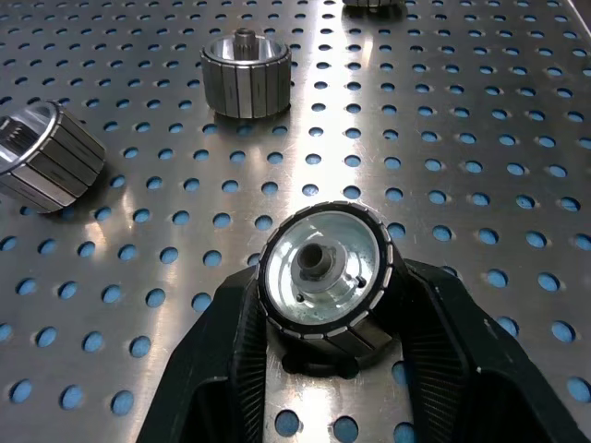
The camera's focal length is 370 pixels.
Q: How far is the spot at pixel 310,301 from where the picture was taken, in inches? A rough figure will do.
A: 4
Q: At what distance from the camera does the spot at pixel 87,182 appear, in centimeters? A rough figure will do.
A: 14
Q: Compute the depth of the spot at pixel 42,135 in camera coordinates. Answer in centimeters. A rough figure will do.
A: 12
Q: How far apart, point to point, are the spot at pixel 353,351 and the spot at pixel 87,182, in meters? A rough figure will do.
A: 0.11
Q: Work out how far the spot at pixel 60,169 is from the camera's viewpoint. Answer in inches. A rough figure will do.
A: 5
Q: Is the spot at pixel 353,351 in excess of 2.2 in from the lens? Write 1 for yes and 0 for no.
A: 1
